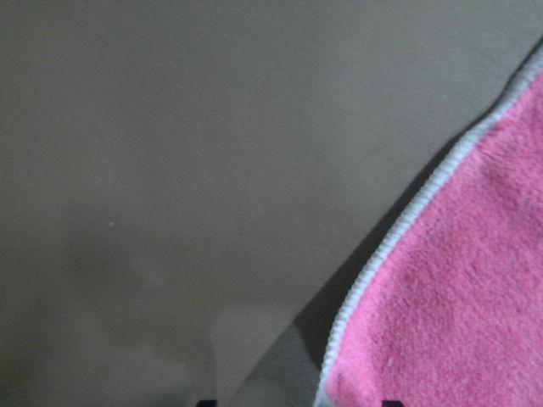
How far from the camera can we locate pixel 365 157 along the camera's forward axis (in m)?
0.16

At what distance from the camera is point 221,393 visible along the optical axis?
165mm

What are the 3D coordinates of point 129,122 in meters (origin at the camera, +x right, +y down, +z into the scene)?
(-0.058, -0.034, 0.161)

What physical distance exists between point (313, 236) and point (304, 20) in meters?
0.09

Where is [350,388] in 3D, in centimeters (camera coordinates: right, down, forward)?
(3.2, 7.4, 16.0)

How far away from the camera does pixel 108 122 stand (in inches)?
6.35

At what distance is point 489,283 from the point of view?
0.16m

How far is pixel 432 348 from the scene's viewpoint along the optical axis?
16.0cm

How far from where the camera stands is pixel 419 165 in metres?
0.16

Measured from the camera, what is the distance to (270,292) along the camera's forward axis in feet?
0.53

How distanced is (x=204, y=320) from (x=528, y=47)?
6.66 inches

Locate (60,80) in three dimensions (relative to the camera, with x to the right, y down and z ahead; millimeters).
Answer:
(-86, -51, 161)

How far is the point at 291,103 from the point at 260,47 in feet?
0.08

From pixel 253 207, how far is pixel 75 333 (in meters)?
0.09

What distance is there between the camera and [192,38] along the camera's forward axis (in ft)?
0.52

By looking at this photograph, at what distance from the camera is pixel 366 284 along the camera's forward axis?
0.512 feet

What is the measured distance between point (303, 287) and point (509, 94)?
111 mm

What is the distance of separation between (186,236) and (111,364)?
6.4cm
